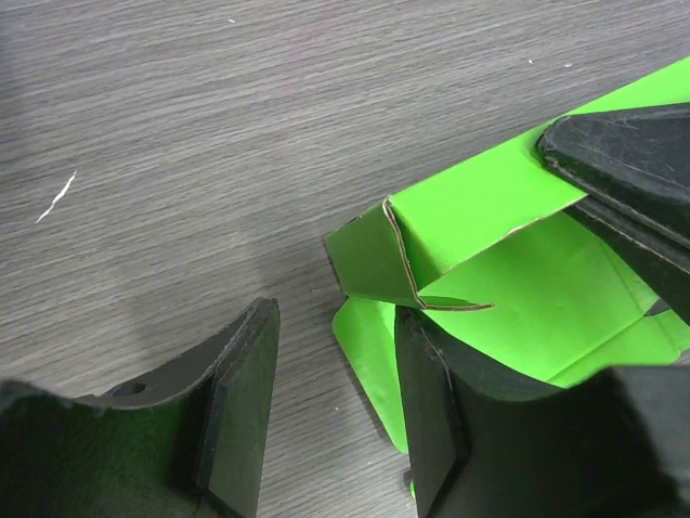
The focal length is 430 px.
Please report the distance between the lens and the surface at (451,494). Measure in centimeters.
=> 8.0 cm
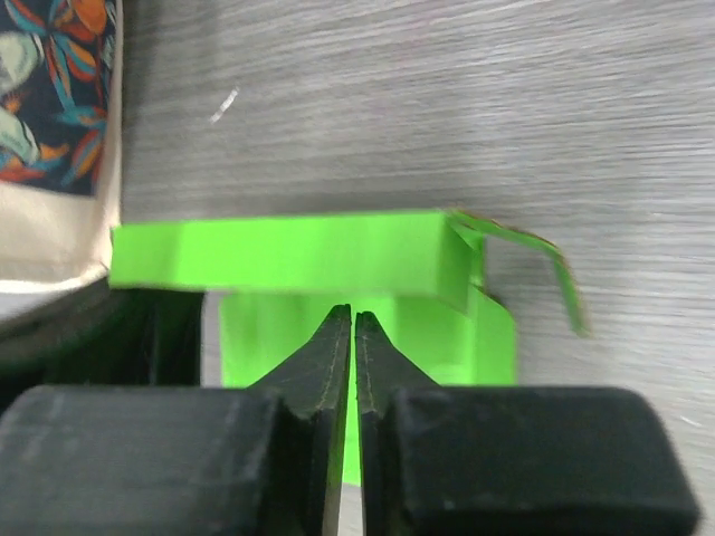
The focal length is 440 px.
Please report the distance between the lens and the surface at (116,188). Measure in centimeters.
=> 28.3 cm
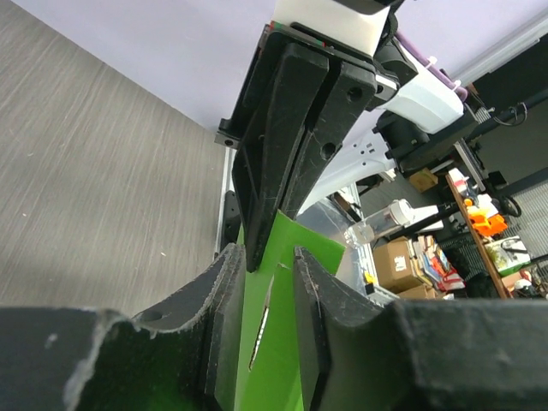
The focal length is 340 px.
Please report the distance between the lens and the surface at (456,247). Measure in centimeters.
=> 332.3 cm
